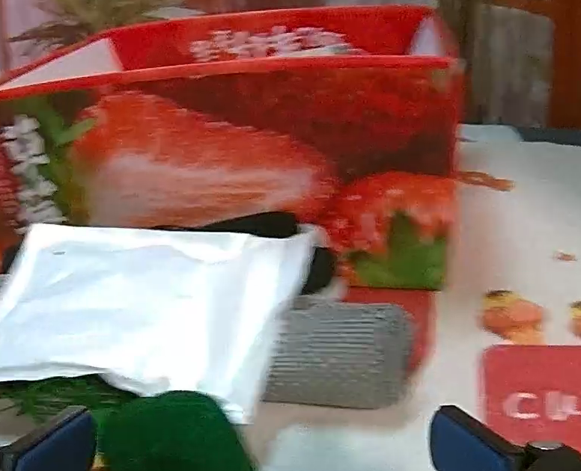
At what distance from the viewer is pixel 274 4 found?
0.70 m

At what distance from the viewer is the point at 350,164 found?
285 mm

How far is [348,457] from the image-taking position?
0.723ft

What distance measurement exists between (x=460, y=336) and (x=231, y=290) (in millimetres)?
121

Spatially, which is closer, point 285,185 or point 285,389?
point 285,389

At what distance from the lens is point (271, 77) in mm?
269

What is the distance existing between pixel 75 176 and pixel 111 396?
14.9 cm

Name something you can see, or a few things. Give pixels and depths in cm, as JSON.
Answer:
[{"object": "green pouch", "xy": [170, 468], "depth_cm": 17.2}]

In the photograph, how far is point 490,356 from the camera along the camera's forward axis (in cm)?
26.3

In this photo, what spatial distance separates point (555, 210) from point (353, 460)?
0.886 feet

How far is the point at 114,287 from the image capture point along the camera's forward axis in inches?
10.89

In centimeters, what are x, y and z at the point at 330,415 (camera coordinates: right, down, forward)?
(1.8, 8.0, 24.2)

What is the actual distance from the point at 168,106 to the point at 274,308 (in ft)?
0.40

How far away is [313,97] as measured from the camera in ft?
0.89

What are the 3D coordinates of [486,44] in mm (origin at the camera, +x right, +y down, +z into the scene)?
(247, -244, 650)

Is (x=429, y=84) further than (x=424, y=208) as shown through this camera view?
No

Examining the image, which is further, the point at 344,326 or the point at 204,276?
the point at 204,276

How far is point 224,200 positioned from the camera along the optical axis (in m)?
0.31
